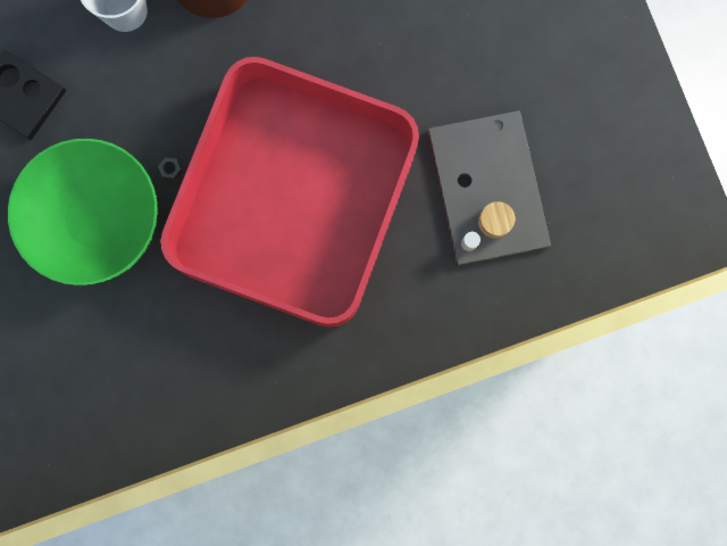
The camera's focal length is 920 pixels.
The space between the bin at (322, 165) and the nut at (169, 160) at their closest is 2.1 centimetres.
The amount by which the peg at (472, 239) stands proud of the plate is 3.0 centimetres.
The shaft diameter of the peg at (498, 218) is 4.3 centimetres.
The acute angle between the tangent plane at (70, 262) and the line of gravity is 54 degrees.
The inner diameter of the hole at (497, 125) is 1.5 centimetres.
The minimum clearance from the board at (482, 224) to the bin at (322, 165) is 2.1 centimetres.
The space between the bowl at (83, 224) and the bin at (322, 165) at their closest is 1.3 centimetres.
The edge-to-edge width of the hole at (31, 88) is 2.3 centimetres.
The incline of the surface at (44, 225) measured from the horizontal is 34 degrees.
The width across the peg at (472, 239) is 2.0 centimetres.
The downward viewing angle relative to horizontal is 83 degrees.
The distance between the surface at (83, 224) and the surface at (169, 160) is 13.8 centimetres.
